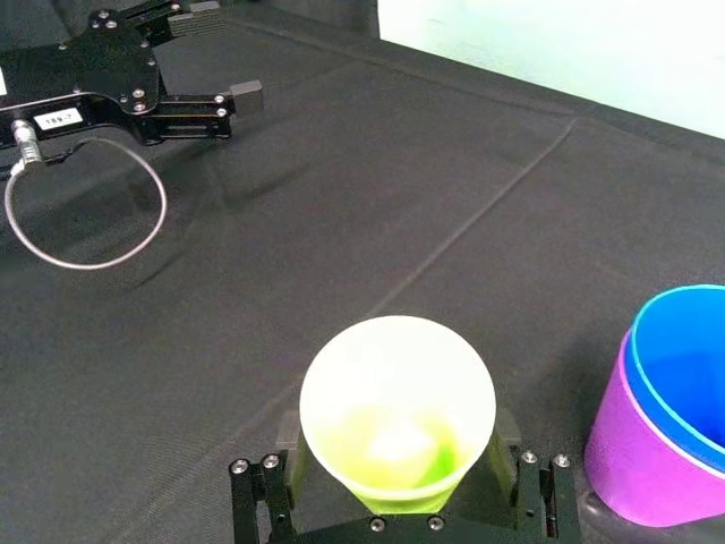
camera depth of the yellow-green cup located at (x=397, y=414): 181 millimeters
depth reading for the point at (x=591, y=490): 197 millimeters
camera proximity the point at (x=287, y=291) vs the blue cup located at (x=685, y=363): The blue cup located at (x=685, y=363)
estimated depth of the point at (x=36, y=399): 255 millimeters
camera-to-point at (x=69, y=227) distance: 357 millimeters
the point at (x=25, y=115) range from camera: 234 millimeters
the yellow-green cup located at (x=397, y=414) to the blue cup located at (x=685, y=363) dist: 118 millimeters
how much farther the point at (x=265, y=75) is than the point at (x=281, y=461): 362 millimeters
